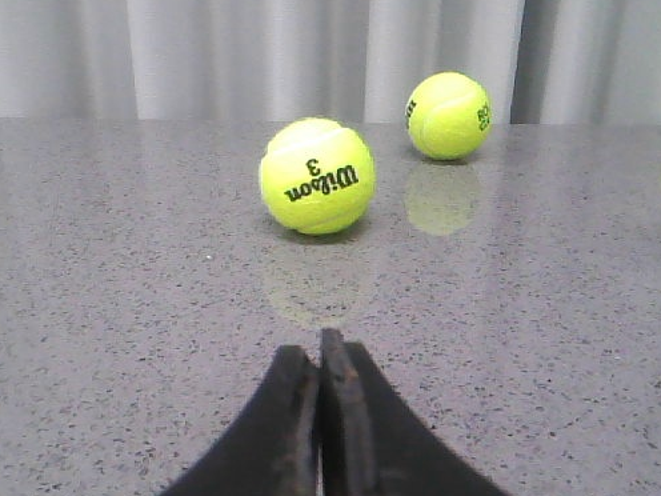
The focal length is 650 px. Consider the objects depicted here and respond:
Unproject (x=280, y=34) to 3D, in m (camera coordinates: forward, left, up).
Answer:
(0.616, 0.047, 0.202)

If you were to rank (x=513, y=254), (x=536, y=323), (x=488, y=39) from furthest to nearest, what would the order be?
(x=488, y=39), (x=513, y=254), (x=536, y=323)

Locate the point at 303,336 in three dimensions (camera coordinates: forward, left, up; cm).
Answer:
(29.0, 1.2, -3.9)

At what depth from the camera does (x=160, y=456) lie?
222 mm

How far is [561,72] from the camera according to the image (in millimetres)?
641

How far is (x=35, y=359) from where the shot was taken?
0.273 m

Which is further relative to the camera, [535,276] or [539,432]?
[535,276]

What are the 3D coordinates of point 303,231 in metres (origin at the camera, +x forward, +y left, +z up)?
(0.383, 0.016, 0.010)

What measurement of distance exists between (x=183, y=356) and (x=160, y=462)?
2.41 inches

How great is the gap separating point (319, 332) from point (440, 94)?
0.268 meters

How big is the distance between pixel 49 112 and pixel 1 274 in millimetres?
378

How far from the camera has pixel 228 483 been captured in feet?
0.236

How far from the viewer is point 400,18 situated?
606mm

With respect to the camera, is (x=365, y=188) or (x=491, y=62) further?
(x=491, y=62)

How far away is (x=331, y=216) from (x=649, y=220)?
0.203 meters

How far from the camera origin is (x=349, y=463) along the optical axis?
85 millimetres

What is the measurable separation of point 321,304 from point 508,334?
87mm

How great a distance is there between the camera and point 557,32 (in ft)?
2.055

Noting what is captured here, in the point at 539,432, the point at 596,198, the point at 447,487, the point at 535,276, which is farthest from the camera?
the point at 596,198

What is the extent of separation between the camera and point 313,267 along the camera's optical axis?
0.353m

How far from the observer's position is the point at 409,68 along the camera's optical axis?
0.637 meters

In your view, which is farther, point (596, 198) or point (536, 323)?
point (596, 198)

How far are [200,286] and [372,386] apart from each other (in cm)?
24.6
